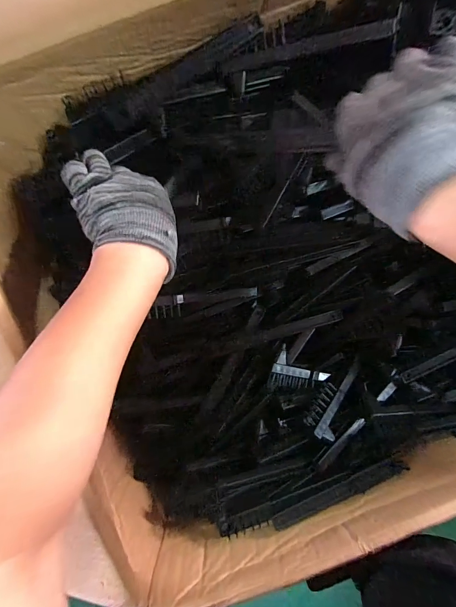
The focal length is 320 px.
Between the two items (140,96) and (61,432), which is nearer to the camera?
(61,432)

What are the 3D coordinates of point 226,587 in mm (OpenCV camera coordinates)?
(-2, 287, 298)

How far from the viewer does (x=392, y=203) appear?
20.4cm

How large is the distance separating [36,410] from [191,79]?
36.0 centimetres

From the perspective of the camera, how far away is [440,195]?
0.618 ft

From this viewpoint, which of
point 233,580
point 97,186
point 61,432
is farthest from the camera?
point 233,580

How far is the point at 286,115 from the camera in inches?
14.86

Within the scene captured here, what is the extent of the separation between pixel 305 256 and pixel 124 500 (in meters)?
0.384

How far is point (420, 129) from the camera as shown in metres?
0.195

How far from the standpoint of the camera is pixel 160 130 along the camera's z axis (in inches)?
15.04

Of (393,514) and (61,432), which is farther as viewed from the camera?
(393,514)

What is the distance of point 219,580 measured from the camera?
30.9 centimetres

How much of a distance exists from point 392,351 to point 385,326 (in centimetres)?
3.5

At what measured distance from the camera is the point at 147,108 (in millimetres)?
368

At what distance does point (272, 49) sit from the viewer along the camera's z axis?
1.198 ft

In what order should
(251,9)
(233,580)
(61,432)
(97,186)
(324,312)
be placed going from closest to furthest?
1. (61,432)
2. (97,186)
3. (233,580)
4. (251,9)
5. (324,312)

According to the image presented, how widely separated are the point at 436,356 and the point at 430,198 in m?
0.298

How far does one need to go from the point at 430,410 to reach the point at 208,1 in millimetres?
509

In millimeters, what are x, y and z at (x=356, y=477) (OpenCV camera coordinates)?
(161, 218, 377)

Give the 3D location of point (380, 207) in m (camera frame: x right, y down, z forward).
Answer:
(0.101, -0.062, 0.214)

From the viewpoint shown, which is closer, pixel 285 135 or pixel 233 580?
pixel 233 580

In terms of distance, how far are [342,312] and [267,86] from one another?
0.945ft

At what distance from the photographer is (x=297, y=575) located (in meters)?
0.287
